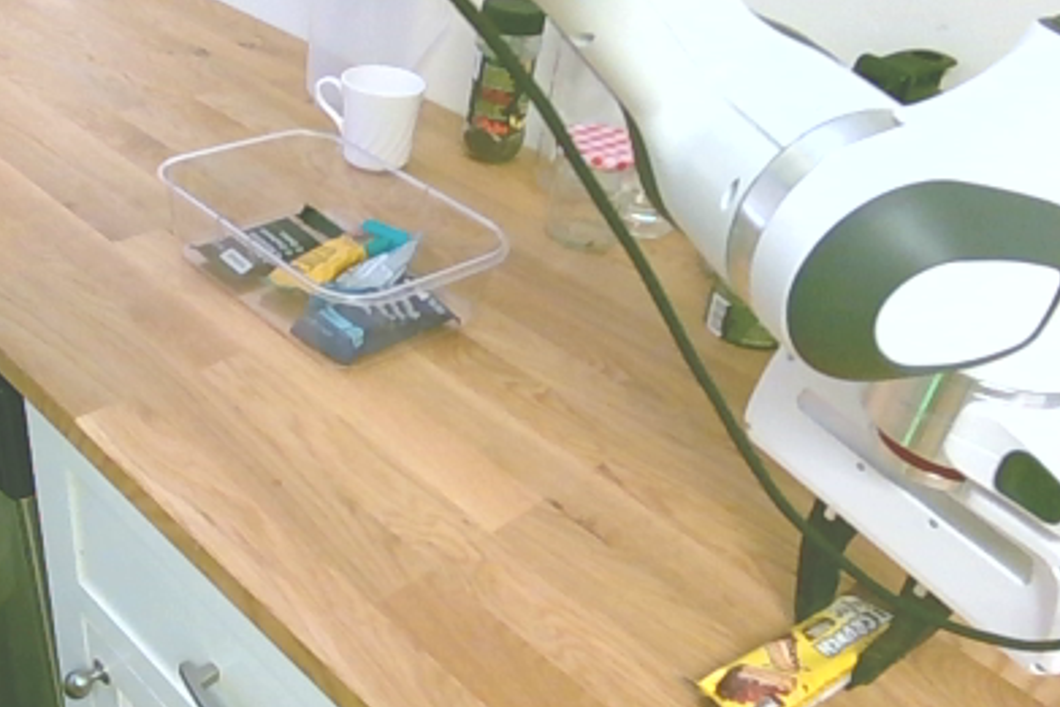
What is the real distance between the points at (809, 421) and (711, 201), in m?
0.178
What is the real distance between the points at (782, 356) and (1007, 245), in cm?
20.1
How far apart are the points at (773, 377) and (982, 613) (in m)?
0.151
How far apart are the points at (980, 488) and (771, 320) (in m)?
0.141
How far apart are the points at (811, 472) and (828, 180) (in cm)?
22.6
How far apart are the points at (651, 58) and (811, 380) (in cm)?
20.8
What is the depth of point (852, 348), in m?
0.377
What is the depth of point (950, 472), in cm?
47.3
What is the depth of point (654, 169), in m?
0.459
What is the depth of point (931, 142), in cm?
36.3
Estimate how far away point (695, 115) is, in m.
0.435
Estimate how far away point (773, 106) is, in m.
0.408
